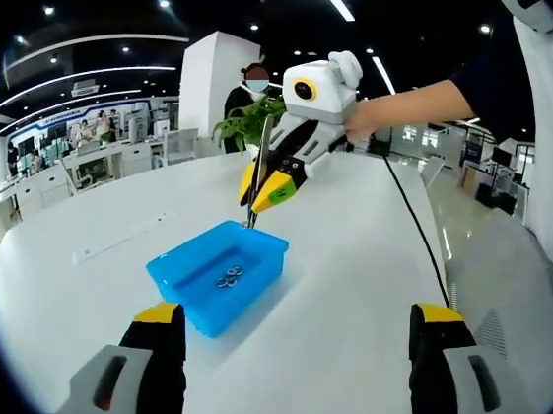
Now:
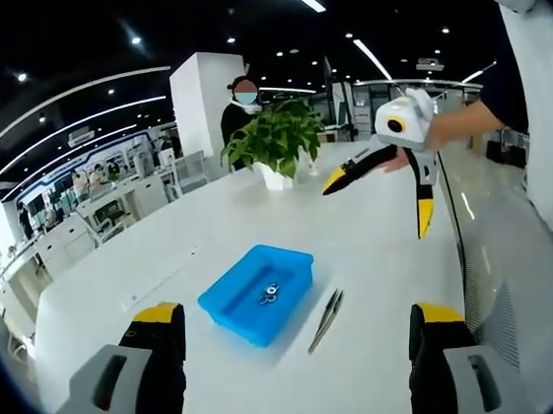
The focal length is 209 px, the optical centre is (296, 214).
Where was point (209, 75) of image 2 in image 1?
[223, 57]
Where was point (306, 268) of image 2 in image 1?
[277, 256]
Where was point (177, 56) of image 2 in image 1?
[198, 31]
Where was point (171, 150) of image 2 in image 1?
[167, 122]
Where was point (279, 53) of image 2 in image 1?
[297, 52]
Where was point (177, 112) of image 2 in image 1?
[183, 87]
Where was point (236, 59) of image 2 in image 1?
[253, 48]
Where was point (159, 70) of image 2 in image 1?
[176, 40]
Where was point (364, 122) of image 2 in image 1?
[362, 139]
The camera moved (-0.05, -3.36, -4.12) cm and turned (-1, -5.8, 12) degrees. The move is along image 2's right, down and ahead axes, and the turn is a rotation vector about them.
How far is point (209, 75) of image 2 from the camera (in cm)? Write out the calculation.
Same point in image 1: (223, 57)
Lens distortion: too large to triangulate
Depth by eye ~ 254.3 cm
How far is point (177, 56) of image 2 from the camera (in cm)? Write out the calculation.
Same point in image 1: (198, 31)
Lens distortion: too large to triangulate
Depth by eye ~ 228.8 cm
